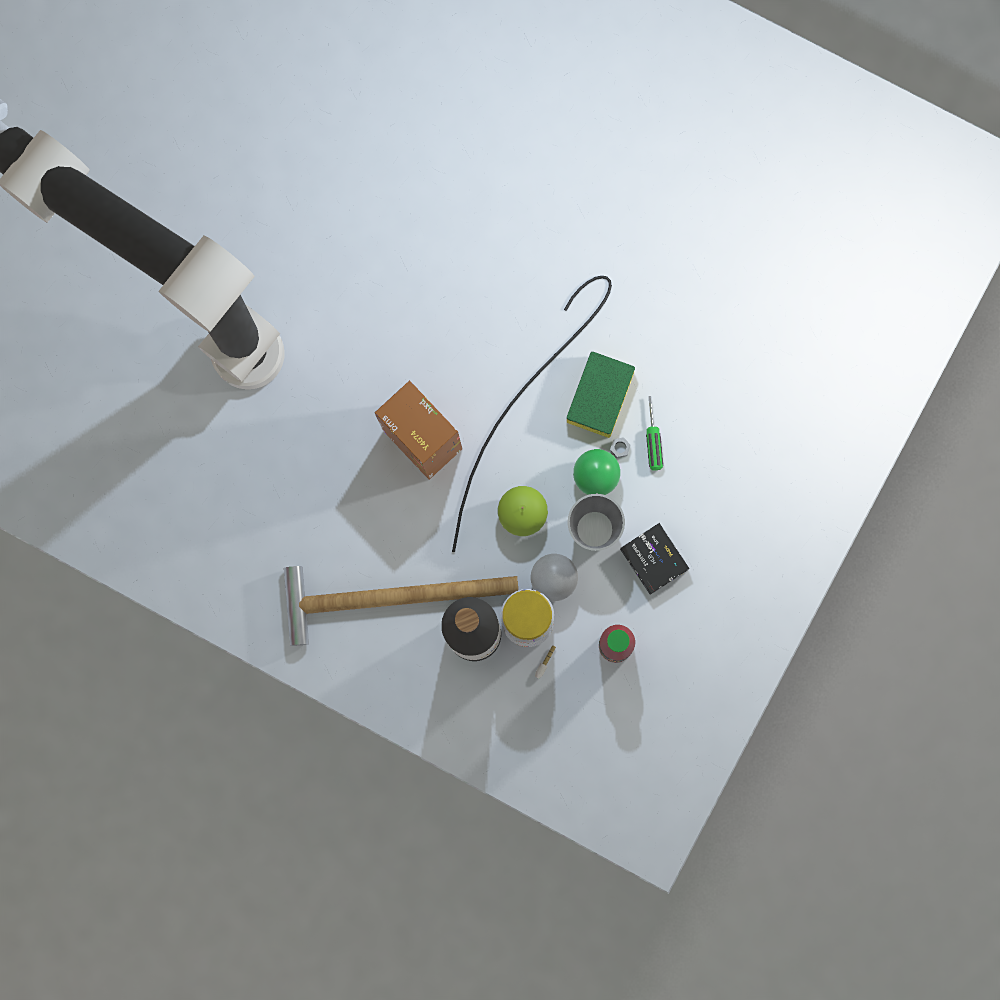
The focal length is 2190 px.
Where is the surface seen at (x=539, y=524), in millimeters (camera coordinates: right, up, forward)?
(55, -34, 3056)

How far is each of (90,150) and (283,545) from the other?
0.65 m

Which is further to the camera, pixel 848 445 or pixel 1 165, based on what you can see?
pixel 848 445

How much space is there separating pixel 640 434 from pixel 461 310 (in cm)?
31.3

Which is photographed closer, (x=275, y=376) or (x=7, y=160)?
(x=7, y=160)

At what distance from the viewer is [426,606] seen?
3.09m

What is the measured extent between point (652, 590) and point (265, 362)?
63.5 centimetres

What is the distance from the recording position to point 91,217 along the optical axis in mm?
2670

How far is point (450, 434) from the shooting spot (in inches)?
116.42

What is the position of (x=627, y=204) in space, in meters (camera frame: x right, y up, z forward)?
(0.184, 0.426, 3.160)

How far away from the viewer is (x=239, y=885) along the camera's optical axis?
152.68 inches

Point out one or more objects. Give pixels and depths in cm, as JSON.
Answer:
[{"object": "screwdriver", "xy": [654, 443], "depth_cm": 309.7}, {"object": "ball", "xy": [554, 576], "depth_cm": 302.9}]

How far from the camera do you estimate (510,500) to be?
3.05 m

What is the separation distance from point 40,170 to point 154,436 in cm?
53.0

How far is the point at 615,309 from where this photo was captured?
314.1 centimetres

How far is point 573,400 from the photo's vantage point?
3.09m

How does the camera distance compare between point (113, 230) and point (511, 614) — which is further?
point (511, 614)

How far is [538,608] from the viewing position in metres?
2.96
